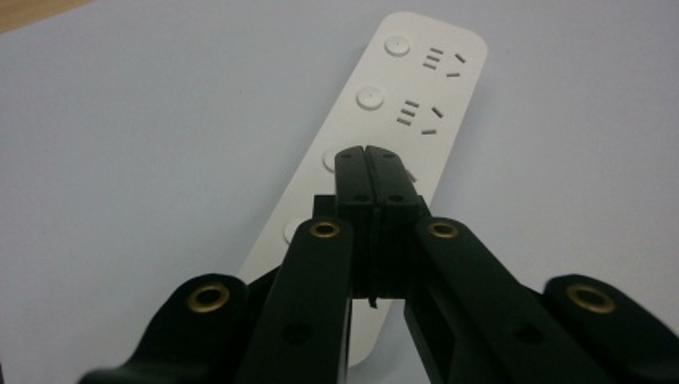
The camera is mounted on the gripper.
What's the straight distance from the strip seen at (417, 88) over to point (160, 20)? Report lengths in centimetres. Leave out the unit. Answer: 20.7
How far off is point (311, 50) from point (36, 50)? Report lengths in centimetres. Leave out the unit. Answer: 20.3
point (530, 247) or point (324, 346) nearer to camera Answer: point (324, 346)
